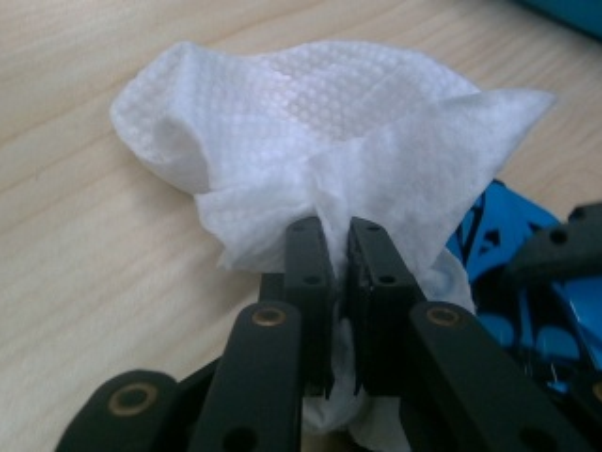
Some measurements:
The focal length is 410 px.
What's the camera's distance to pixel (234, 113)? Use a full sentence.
From the lens, pixel (234, 113) is about 10.0 cm away.

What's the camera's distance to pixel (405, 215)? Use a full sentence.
From the lens, pixel (405, 215) is about 9.2 cm away.

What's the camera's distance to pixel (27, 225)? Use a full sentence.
From the lens, pixel (27, 225) is about 9.9 cm away.

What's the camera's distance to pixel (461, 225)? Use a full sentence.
From the lens, pixel (461, 225) is about 11.2 cm away.

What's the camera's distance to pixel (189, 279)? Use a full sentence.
From the lens, pixel (189, 279) is about 10.6 cm away.

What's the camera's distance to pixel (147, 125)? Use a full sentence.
From the lens, pixel (147, 125) is about 9.9 cm away.

